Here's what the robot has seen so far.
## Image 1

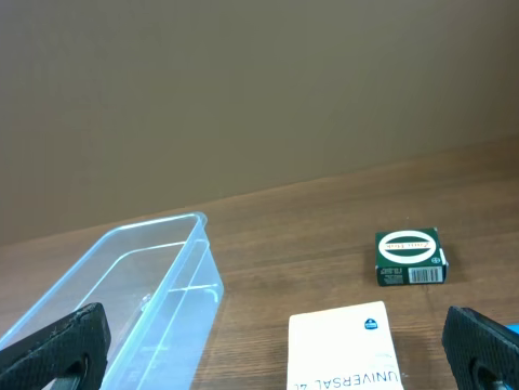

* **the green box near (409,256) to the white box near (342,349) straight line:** 13.5 cm
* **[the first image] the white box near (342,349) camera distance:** 25.2 cm
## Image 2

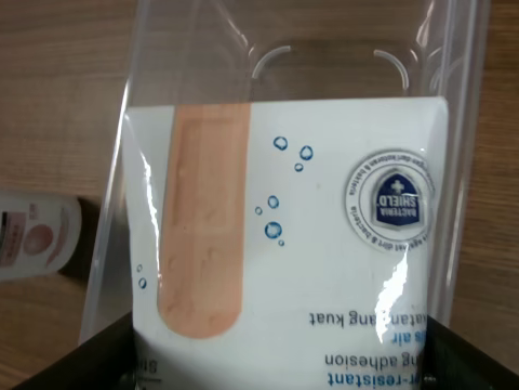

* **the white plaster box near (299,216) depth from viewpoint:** 7.1 cm
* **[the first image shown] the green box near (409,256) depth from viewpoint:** 34.0 cm
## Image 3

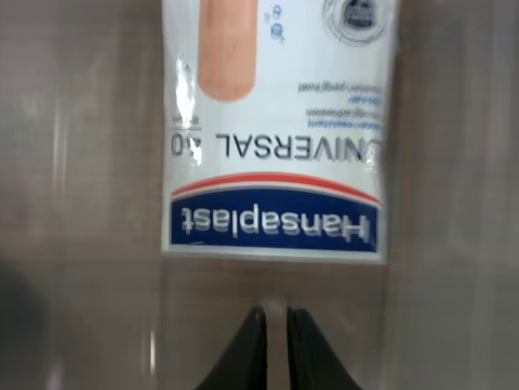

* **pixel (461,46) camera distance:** 15.4 cm
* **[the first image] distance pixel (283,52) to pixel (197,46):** 13.2 cm
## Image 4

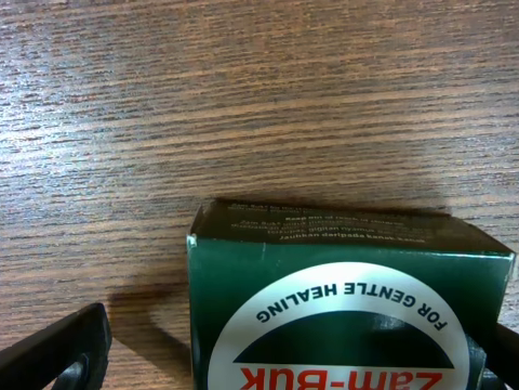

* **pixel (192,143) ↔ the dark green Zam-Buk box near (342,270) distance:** 4.9 cm
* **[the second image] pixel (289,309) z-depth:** 7.2 cm
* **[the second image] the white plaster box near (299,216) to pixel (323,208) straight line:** 0.5 cm
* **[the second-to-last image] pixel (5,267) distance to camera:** 17.6 cm
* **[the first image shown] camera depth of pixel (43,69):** 59.9 cm
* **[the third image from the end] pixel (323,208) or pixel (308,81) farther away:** pixel (308,81)
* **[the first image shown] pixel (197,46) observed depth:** 54.7 cm
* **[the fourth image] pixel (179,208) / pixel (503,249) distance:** 7.8 cm
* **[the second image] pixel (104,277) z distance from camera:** 26.8 cm
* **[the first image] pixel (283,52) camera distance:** 53.1 cm
